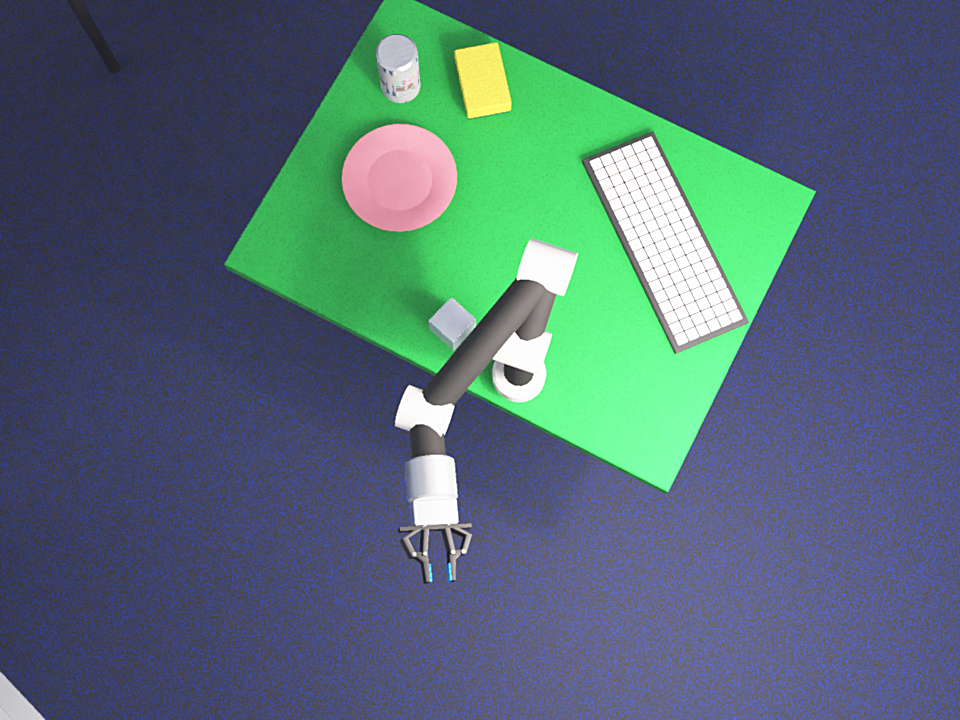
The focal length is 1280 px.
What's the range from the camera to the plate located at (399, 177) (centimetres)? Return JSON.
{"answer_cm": 211}

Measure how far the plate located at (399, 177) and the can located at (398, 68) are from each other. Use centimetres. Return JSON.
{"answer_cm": 18}

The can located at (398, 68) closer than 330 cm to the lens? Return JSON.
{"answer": true}

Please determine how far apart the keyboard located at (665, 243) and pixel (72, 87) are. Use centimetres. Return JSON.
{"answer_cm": 157}

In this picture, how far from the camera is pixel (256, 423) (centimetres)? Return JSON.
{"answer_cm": 275}

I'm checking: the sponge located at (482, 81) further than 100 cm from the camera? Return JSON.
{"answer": true}

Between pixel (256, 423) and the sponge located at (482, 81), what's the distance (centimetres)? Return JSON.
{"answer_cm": 99}

